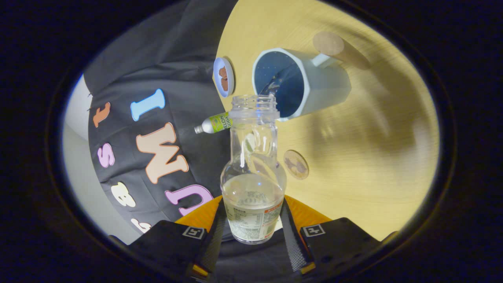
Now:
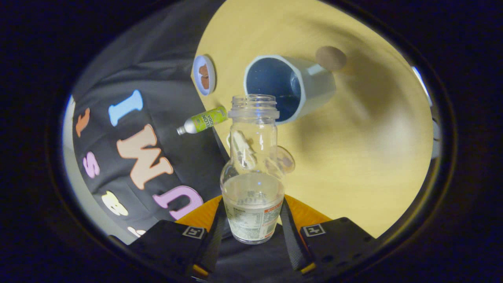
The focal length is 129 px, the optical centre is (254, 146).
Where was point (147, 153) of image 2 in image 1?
[165, 150]
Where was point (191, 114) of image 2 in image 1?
[209, 114]
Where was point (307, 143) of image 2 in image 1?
[320, 148]
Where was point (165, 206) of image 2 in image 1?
[175, 202]
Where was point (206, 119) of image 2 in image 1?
[224, 120]
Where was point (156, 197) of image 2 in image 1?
[168, 193]
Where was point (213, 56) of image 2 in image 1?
[232, 57]
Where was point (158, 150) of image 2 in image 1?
[176, 147]
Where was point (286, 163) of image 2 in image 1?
[300, 169]
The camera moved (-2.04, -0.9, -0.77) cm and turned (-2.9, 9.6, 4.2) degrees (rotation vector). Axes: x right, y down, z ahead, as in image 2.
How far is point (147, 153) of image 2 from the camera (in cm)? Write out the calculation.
Match in image 1: (165, 150)
Lens distortion: too large to triangulate
Depth ~ 57.4 cm
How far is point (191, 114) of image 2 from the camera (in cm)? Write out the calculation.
Match in image 1: (209, 114)
Lens distortion: too large to triangulate
Depth ~ 70.7 cm
